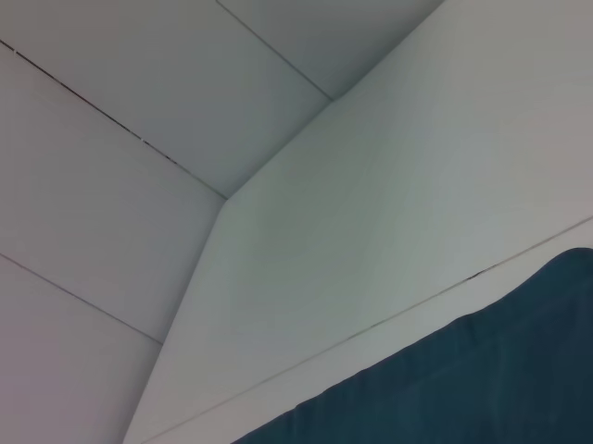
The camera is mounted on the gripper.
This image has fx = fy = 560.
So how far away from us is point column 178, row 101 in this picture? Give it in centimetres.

110.7cm

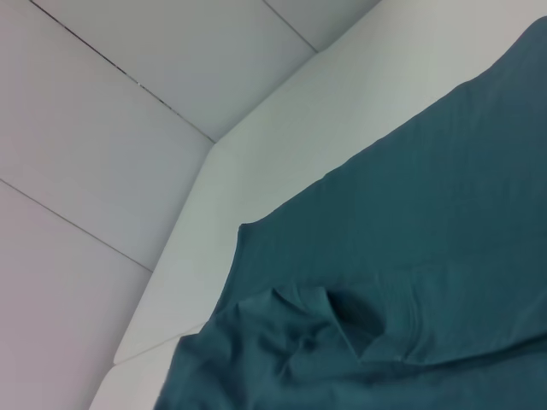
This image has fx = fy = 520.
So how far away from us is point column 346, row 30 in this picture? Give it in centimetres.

101.5cm

